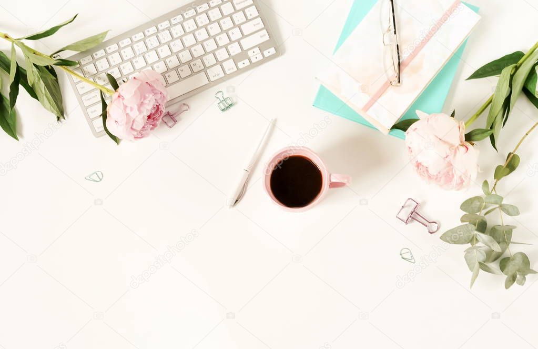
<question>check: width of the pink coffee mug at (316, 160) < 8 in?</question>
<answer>Yes.</answer>
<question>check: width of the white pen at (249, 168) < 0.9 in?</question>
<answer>Yes.</answer>
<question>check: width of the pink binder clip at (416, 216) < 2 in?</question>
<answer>Yes.</answer>
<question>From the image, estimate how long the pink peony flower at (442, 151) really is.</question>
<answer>11.0 cm.</answer>
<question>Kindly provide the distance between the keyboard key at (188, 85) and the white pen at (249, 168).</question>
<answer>14.7 cm.</answer>
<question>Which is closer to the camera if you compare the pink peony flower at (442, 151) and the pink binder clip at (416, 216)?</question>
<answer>The pink peony flower.</answer>
